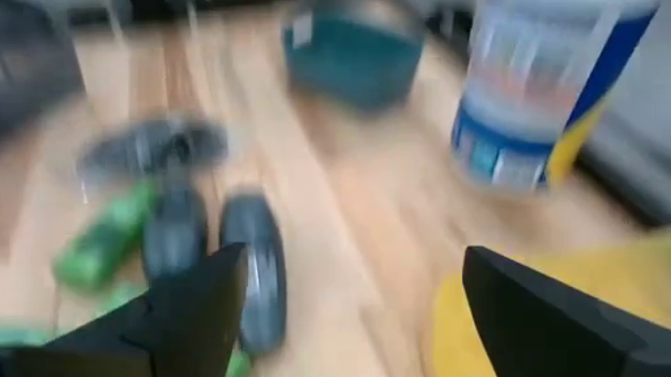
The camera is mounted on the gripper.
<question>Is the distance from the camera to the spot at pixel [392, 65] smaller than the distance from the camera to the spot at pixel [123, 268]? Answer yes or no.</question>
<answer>no</answer>
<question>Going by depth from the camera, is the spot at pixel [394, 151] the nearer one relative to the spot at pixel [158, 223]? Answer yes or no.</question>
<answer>no</answer>
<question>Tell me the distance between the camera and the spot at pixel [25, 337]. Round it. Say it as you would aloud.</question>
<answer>twenty-four centimetres</answer>
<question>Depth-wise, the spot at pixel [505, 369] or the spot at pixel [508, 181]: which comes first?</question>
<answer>the spot at pixel [505, 369]</answer>
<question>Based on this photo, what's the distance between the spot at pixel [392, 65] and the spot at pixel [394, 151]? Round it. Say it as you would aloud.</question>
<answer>nine centimetres</answer>
